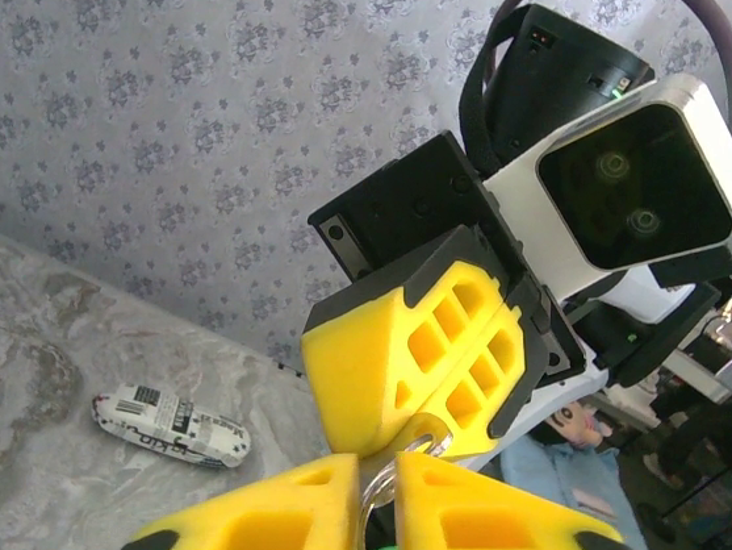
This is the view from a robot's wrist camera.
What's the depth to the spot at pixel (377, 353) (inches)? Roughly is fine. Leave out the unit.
5
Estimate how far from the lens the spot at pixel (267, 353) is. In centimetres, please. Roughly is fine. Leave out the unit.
82
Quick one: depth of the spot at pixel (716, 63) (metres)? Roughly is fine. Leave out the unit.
0.65
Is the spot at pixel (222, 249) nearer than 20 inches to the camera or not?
No
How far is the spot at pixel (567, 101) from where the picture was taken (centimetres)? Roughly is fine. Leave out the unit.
21
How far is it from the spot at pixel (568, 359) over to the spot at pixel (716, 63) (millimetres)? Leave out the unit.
660
